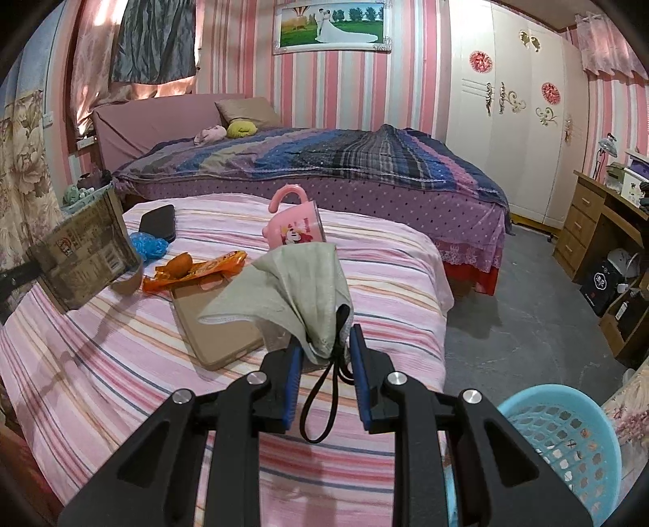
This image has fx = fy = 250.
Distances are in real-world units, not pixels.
distance from the point at (486, 134) to the point at (325, 360) = 90 in.
camera depth of the point at (153, 356) = 7 in.
the point at (486, 134) depth (from camera) = 61 in.
distance to the point at (167, 333) minus distance to the point at (325, 360) = 4 in.
sensor-to-point at (306, 334) distance = 5 in.
closest to lens, the point at (212, 416) or the point at (408, 194) = The point at (212, 416).
Euclidean distance the point at (153, 356) to the point at (306, 334) = 7 in.
